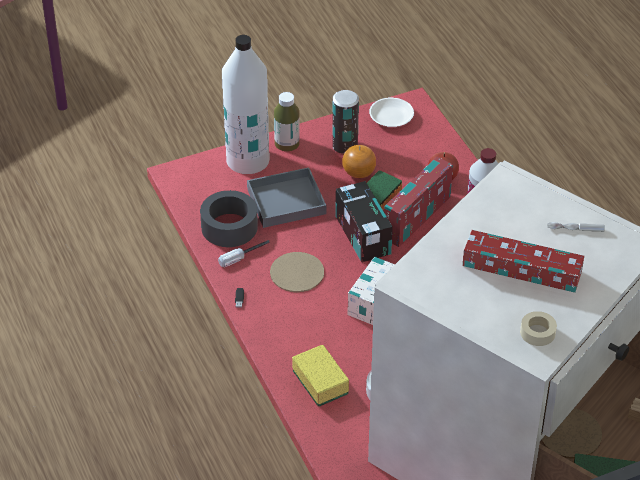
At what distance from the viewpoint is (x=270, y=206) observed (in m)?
3.282

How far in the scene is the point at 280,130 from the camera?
11.042ft

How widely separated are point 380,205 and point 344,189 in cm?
9.2

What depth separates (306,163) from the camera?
3376 millimetres

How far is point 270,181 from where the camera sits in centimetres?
332.2

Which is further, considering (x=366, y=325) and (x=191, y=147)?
(x=191, y=147)

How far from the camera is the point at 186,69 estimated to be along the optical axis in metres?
4.651

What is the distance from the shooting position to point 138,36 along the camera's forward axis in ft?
15.604

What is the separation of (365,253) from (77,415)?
3.154ft

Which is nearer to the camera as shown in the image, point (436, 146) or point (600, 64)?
point (436, 146)

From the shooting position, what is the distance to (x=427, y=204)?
10.585ft

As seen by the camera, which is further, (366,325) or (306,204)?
(306,204)

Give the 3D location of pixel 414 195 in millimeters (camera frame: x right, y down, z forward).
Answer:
(182, -86, 3179)

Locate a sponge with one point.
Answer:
(320, 375)

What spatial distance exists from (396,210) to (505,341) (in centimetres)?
73.6

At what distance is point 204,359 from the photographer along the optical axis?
3.892m

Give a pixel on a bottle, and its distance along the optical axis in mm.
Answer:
(286, 123), 3348 mm

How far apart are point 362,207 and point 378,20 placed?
173.8 centimetres

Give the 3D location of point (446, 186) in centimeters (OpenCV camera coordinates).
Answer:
(25.0, -10.6, 326.4)
